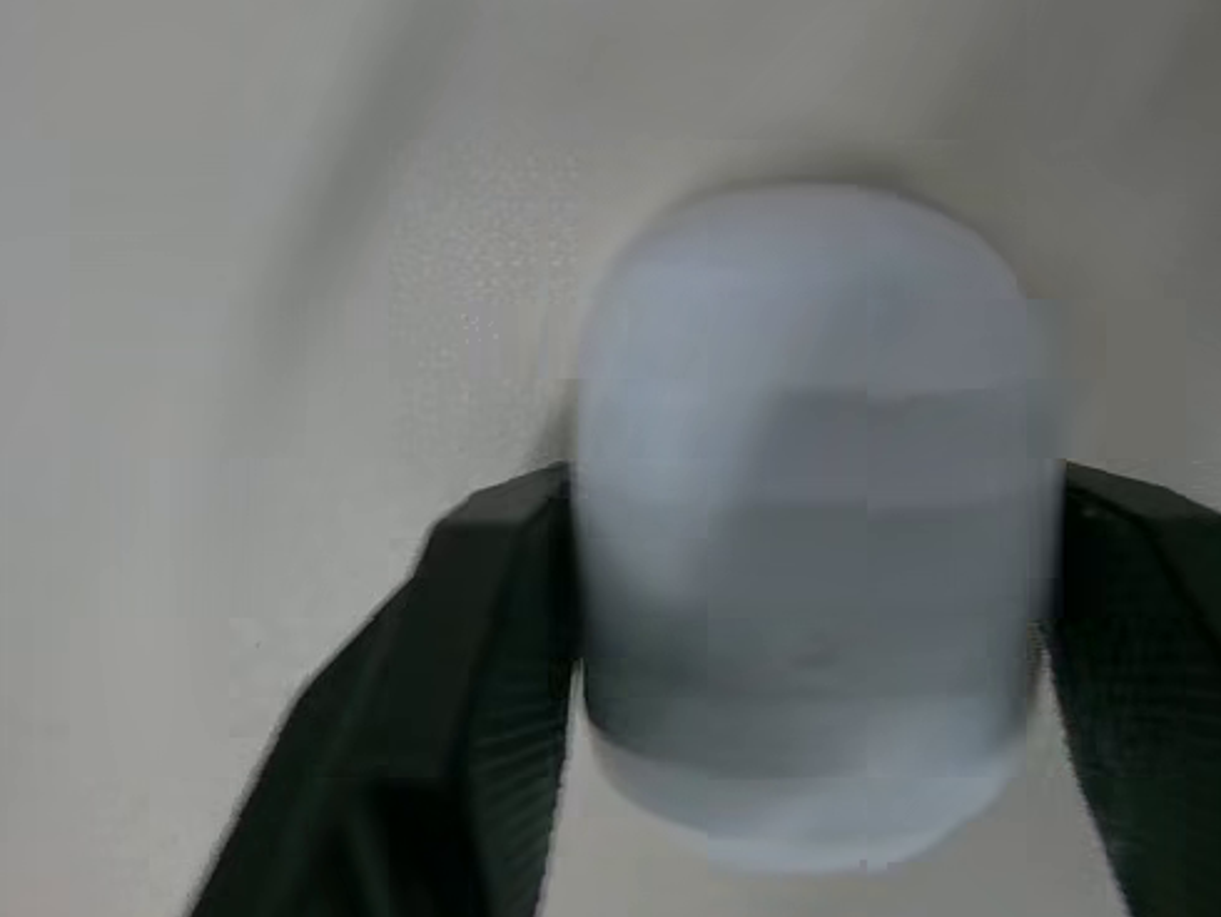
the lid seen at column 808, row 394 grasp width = 4 cm.
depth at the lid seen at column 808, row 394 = 8 cm.
